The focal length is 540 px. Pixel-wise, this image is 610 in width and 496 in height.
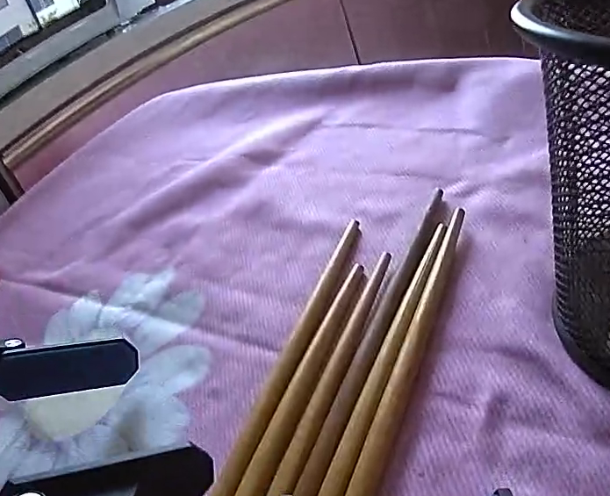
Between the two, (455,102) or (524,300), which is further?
(455,102)

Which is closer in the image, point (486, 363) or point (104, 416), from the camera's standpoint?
point (486, 363)

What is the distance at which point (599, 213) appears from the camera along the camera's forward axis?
107 mm

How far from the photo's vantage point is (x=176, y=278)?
0.241 m

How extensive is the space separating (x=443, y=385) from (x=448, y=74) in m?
0.231

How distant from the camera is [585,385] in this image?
0.127 metres

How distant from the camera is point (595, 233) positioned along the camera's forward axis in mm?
111

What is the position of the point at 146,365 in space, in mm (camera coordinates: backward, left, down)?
(-201, 63, 43)

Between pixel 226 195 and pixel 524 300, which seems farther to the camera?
pixel 226 195

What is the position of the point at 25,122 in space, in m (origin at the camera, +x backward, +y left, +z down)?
(-0.588, 0.342, -0.170)

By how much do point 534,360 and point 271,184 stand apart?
17.7 centimetres

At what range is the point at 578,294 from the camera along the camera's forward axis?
128 mm

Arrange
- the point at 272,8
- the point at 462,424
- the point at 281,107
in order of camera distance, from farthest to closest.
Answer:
the point at 272,8 → the point at 281,107 → the point at 462,424

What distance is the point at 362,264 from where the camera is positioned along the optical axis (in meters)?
0.203

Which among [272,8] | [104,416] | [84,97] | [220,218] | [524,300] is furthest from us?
[272,8]

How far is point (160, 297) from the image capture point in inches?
9.24

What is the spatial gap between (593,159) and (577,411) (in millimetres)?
66

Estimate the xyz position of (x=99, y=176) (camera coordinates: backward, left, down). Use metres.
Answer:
(-0.413, 0.165, -0.063)

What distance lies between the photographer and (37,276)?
31.2 centimetres

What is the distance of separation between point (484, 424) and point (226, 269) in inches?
5.34

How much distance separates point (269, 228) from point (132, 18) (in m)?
0.788

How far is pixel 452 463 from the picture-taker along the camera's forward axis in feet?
0.407

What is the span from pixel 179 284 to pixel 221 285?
0.080 feet
